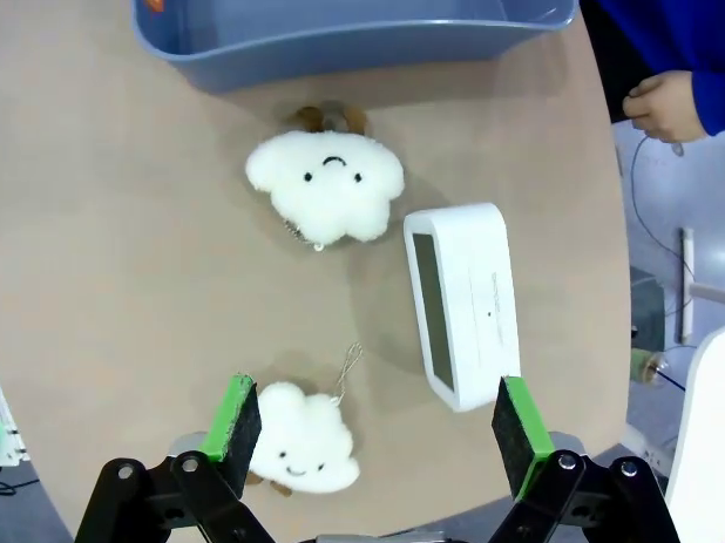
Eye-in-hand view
Let me know the depth of the spot at (529, 416). In mm, please. Leave out the unit.
108
Which would the camera see as farther away: the clock seen at (465, 303) or the spot at (312, 507)?
spot at (312, 507)
How far from the camera would you say the spot at (325, 245) is, in mm? Leave out the unit.
306
Camera distance of the spot at (510, 53), in mm? Leave out the unit.
312
Compute the norm of the vector from the spot at (510, 53) to the clock seen at (465, 303). In mm, please. Leave out the unit.
221
What is the distance between the camera and the spot at (116, 324), in mm? Leave out the unit.
285
Compared with the spot at (96, 214), is the spot at (650, 448) closer to the camera? (Y/N)
N.
How far does the spot at (116, 324) sit from the spot at (650, 448), in mm? Leave out the unit.
856
